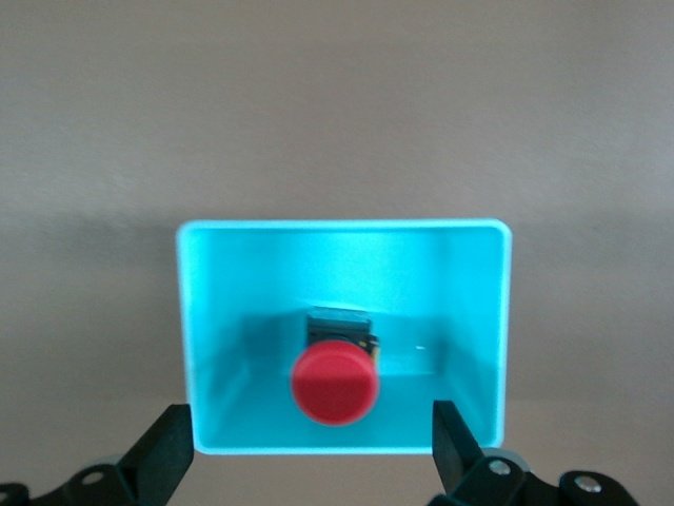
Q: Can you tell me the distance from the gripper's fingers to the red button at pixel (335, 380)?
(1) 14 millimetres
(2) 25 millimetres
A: (2) 25 millimetres
